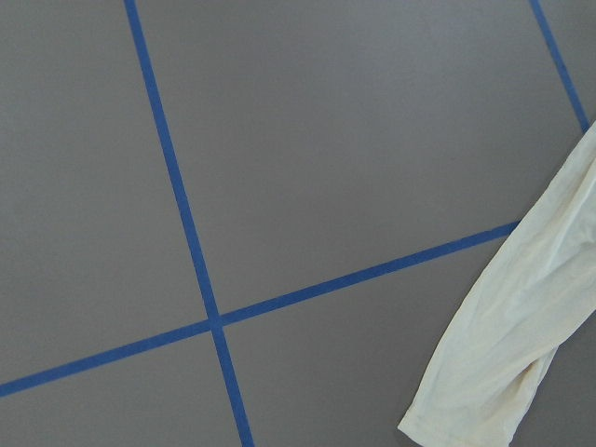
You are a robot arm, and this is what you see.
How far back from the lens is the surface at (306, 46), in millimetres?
427 millimetres

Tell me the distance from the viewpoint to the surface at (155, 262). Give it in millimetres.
384 millimetres

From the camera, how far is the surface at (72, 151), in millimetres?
394 millimetres

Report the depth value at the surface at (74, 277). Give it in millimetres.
377 millimetres

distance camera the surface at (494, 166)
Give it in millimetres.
420 millimetres

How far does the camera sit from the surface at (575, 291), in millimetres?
401 millimetres

